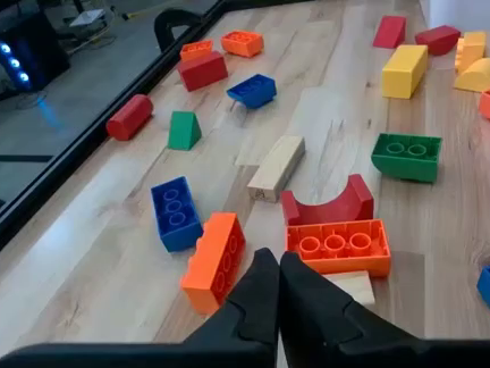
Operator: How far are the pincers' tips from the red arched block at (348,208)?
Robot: 16.6 cm, roughly.
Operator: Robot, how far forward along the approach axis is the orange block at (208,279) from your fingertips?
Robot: Something like 10.1 cm.
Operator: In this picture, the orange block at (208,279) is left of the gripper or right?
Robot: That's left.
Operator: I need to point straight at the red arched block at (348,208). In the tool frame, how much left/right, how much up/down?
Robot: Go 6.6 cm to the right and 3.4 cm down.
